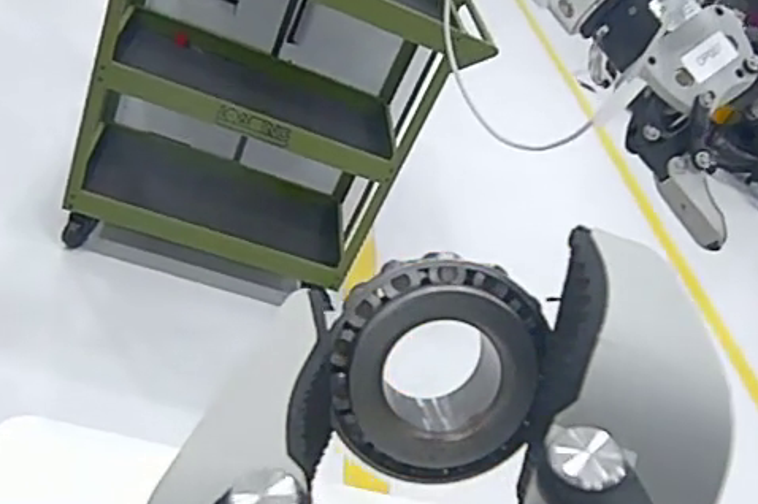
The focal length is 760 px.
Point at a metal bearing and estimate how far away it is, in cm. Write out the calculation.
Position in the image: (443, 439)
Opposite edges: (412, 481), (456, 257)
Span in the image = sqrt((456 - 412)^2 + (481 - 257)^2) = 228 px
True span ≈ 3.6 cm
Distance = focal length * true span / span in the image = 760 * 3.6 / 228 = 12.0 cm
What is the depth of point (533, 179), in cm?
294.2
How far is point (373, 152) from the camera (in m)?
1.609
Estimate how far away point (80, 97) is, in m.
2.145
